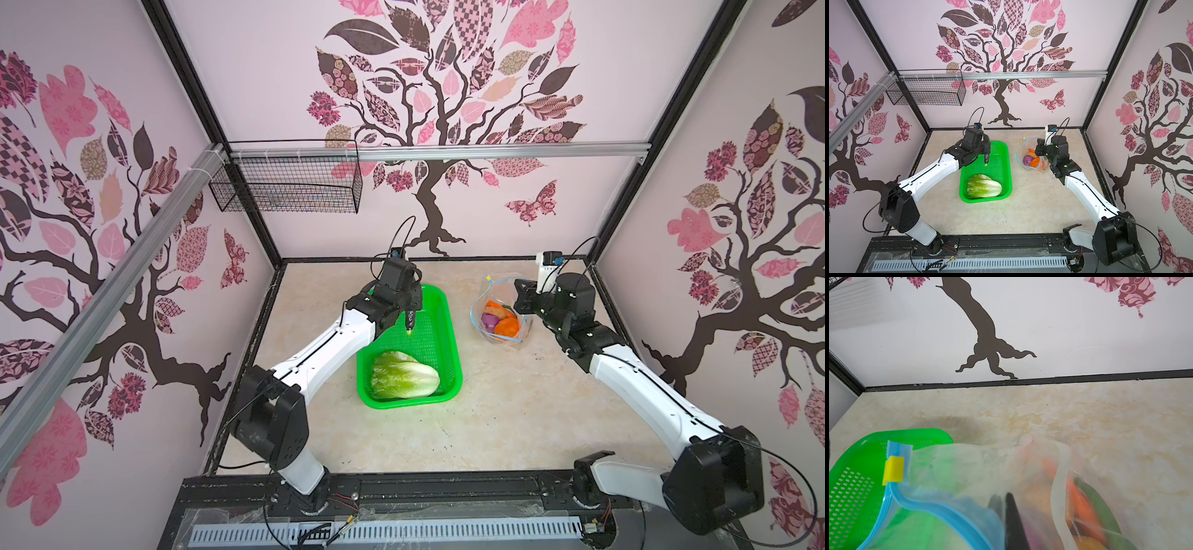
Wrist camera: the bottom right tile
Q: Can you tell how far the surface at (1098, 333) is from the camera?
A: 43.8 centimetres
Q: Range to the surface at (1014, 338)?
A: 48.5 centimetres
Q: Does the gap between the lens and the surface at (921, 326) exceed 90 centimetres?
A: no
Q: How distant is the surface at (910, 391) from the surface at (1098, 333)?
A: 57.7 centimetres
